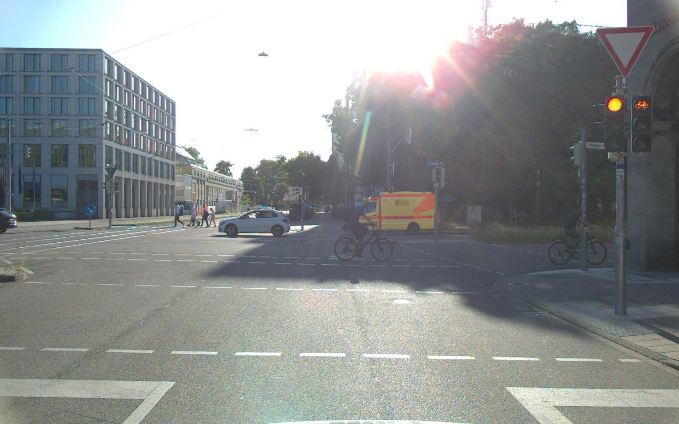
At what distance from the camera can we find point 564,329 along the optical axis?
310 inches

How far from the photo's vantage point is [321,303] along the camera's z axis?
965 centimetres

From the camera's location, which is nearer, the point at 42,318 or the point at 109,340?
the point at 109,340

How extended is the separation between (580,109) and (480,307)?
1612 inches

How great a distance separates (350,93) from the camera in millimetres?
51444

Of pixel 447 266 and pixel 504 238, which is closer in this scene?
pixel 447 266

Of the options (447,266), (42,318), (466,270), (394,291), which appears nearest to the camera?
(42,318)

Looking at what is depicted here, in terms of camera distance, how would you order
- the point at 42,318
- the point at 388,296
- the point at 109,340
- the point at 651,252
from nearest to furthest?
the point at 109,340 < the point at 42,318 < the point at 388,296 < the point at 651,252

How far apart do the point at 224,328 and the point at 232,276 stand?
5.69m

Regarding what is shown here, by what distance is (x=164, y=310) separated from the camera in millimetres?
8668

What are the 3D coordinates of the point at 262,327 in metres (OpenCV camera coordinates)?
(-1.10, 1.51, 7.60)

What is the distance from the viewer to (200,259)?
16877 millimetres

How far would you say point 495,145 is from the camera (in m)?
42.7

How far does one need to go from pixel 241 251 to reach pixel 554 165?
100 feet

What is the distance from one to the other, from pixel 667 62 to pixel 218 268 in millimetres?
11660

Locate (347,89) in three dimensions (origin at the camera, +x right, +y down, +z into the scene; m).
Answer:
(0.18, -10.25, 51.63)

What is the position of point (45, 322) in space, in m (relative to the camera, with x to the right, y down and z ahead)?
(-4.00, 1.45, 7.61)

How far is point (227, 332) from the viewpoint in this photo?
718cm

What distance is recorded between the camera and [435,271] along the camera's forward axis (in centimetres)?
1493

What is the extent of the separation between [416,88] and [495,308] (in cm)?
3627

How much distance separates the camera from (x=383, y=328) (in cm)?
767

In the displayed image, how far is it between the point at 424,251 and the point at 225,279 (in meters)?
9.98

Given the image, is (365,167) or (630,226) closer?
(630,226)
